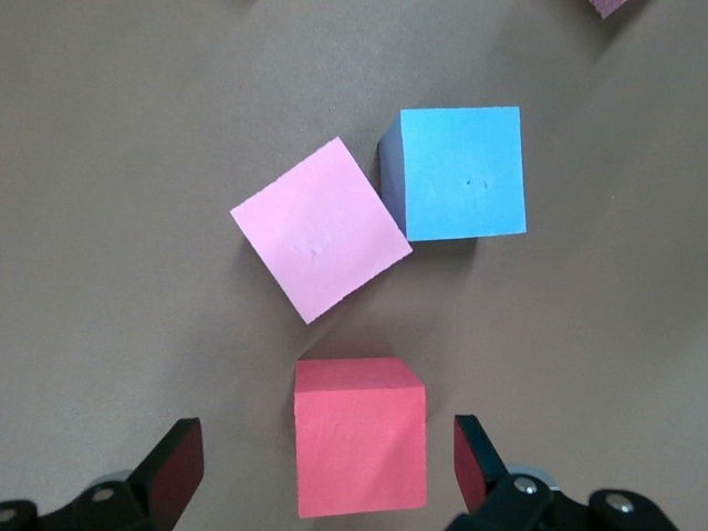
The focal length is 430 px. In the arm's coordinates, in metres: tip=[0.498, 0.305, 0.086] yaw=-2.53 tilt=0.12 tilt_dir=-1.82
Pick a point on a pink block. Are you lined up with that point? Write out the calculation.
Pink block: pixel (360, 408)
Where the gripper would land: (325, 392)
Error right in the picture ≈ 0.016 m
Error up in the picture ≈ -0.009 m
Picture right, in the arm's axes = (cos(yaw), sin(yaw)) = (cos(-2.53), sin(-2.53)) = (-0.819, -0.574)
Picture up, in the arm's axes = (-sin(yaw), cos(yaw)) = (0.574, -0.819)
Move = error right * picture right + error up * picture up = 0.016 * (-0.819, -0.574) + (-0.009) * (0.574, -0.819) = (-0.018, -0.002) m
Goal = tip + move = (0.498, 0.305) + (-0.018, -0.002) = (0.480, 0.303) m
Length of the move = sqrt((-0.018)^2 + (-0.002)^2) = 0.018 m
Lined up (within 0.02 m)? 0.018 < 0.02, so yes
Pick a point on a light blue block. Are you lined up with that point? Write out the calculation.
Light blue block: pixel (450, 160)
Where the gripper would land: (325, 392)
Error right in the picture ≈ 0.060 m
Error up in the picture ≈ 0.107 m
Picture right, in the arm's axes = (cos(yaw), sin(yaw)) = (cos(-2.53), sin(-2.53)) = (-0.819, -0.574)
Picture up, in the arm's axes = (-sin(yaw), cos(yaw)) = (0.574, -0.819)
Move = error right * picture right + error up * picture up = 0.060 * (-0.819, -0.574) + 0.107 * (0.574, -0.819) = (0.012, -0.122) m
Goal = tip + move = (0.498, 0.305) + (0.012, -0.122) = (0.510, 0.183) m
Length of the move = sqrt(0.012^2 + (-0.122)^2) = 0.123 m
Lined up (within 0.02 m)? 0.123 >= 0.02, so no
